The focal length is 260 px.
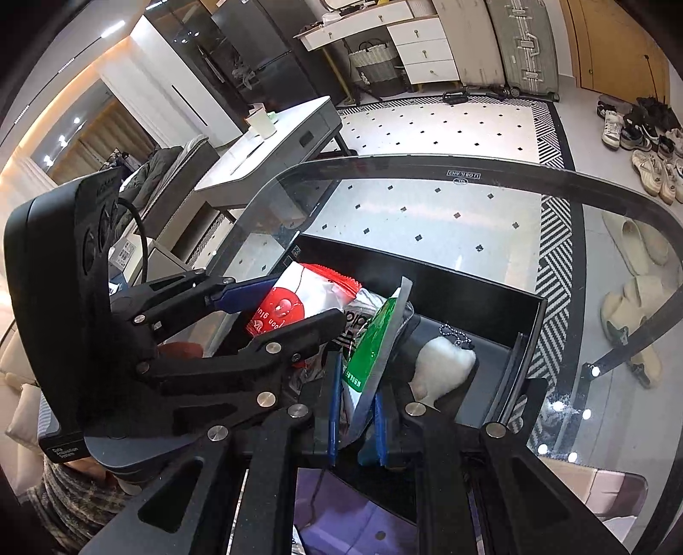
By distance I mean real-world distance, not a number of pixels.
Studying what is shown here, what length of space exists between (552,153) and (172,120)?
368.6 cm

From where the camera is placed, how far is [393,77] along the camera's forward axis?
135.3 cm

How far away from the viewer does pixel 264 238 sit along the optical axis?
0.442 m

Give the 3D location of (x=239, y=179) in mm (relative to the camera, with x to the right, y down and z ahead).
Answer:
(-405, -411, 797)

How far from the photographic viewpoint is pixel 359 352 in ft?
0.354

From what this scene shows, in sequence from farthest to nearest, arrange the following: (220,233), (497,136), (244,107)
(244,107) > (220,233) > (497,136)

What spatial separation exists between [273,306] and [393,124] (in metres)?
1.481

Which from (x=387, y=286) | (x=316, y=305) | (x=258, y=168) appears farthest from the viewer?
(x=258, y=168)

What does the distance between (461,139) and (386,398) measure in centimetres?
123.5

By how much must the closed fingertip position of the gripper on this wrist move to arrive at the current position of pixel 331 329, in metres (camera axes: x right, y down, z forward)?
(-0.013, -0.019, 0.007)

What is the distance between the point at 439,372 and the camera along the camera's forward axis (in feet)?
0.509

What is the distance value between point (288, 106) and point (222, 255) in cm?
219.4

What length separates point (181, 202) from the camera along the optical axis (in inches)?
54.66

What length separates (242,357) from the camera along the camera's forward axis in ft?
0.335

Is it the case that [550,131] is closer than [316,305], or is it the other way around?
[316,305]

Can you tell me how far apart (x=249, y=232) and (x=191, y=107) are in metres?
3.246

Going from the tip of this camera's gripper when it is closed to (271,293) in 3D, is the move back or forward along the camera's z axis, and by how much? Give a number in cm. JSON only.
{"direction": "forward", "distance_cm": 3.1}

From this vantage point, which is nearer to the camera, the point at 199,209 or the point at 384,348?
the point at 384,348

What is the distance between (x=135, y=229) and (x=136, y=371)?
170.7 cm

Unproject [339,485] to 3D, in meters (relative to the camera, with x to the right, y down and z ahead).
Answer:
(-0.011, 0.141, 0.157)

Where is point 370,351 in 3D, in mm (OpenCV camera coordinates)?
(6, 22, 100)

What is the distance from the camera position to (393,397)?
87 millimetres

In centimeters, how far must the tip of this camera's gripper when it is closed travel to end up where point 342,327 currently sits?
2.4

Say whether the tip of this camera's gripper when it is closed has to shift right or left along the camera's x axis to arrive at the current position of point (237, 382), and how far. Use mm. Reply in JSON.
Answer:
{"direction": "left", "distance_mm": 49}

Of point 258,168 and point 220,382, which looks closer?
point 220,382

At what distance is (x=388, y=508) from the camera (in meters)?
0.081

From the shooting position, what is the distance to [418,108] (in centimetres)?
125.2
